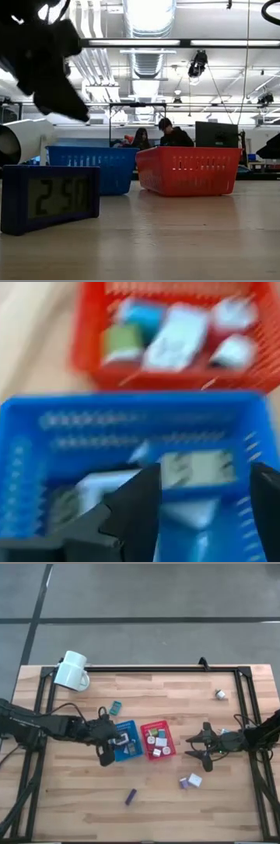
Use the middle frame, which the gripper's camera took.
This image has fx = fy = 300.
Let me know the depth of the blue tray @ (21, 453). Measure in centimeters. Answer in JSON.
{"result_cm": 17.7}
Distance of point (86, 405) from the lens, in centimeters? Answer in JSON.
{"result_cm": 17.7}
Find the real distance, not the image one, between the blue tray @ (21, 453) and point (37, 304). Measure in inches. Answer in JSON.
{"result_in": 6.9}
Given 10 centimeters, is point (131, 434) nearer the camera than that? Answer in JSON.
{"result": false}
